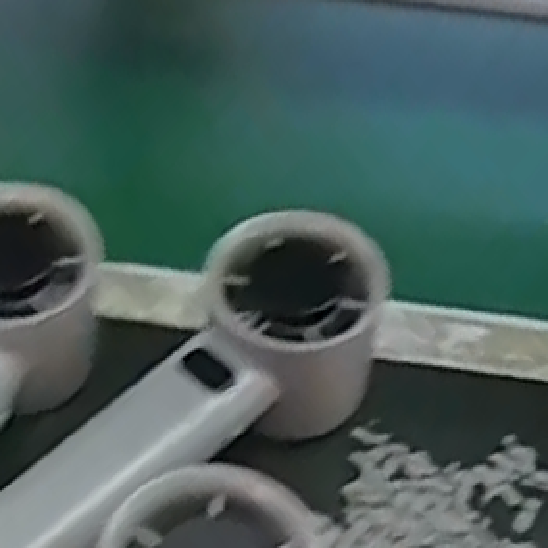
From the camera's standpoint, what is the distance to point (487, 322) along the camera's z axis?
1.529ft

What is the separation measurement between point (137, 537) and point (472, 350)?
7.93 inches

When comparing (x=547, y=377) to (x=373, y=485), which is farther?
(x=547, y=377)

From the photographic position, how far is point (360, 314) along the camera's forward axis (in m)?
0.38

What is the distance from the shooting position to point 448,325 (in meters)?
0.47

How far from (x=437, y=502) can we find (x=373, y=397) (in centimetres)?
5.0

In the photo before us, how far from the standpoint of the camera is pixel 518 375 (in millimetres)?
444

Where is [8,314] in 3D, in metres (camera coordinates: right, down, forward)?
(-0.081, 0.012, 0.357)

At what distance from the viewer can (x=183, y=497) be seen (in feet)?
1.00

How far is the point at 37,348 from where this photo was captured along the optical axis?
14.32 inches

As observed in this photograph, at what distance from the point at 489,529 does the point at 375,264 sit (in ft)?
0.31

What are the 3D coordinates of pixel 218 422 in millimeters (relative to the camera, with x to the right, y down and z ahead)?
(-17, 45, 357)

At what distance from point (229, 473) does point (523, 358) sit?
0.18m

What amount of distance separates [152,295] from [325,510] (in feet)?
0.38

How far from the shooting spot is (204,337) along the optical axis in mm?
371

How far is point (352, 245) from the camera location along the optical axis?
390 millimetres

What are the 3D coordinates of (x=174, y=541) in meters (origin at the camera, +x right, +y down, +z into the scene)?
(-0.026, 0.069, 0.298)

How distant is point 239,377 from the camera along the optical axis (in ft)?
1.20

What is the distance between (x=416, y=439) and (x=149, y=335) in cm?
10.5
